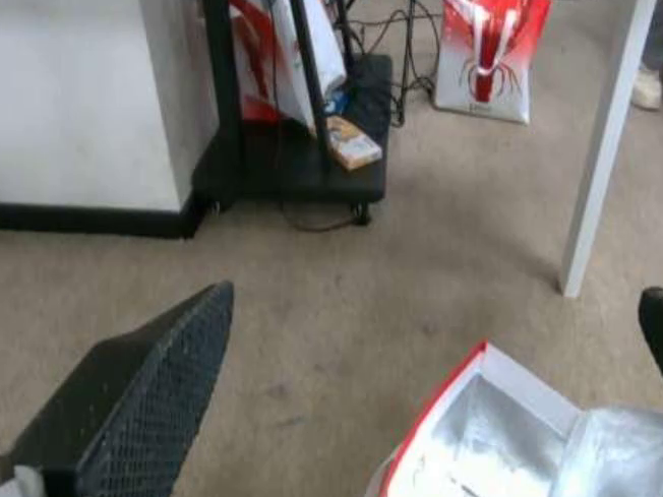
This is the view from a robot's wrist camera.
Prompt: Not the pixel distance, the real one: how far is the point at (597,367) from the point at (343,167)? In meters, please. Just the number.
Response: 0.609

Prompt: What's the camera depth reading for the point at (463,195)? In meters, please. Just the number.
Response: 1.174

Prompt: The black stand at (300,152) — depth? In meters, please. Just the number.
Response: 1.166

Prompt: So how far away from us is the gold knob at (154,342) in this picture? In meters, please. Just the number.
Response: gold knob not visible

